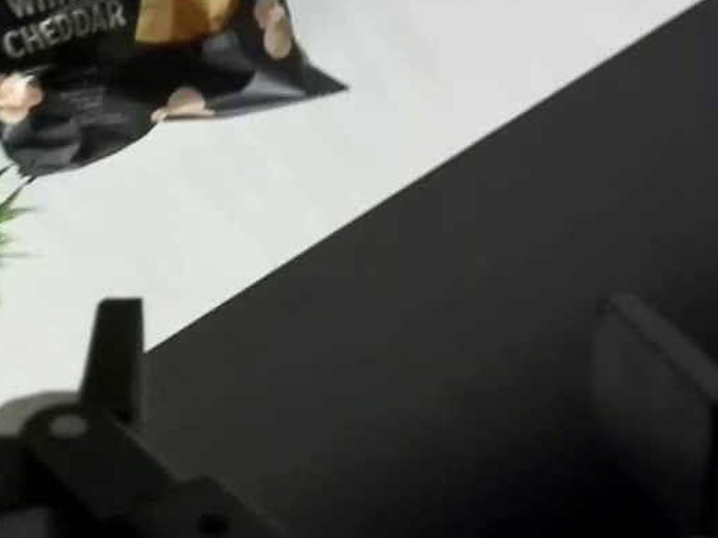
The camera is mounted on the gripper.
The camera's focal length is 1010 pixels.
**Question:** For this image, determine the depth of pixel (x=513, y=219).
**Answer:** roughly 40.2 cm

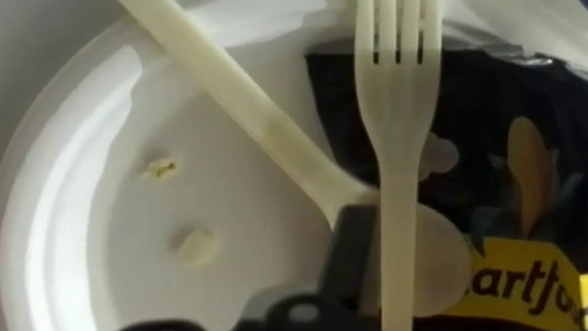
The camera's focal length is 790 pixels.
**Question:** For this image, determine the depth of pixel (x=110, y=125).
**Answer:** roughly 24.6 cm

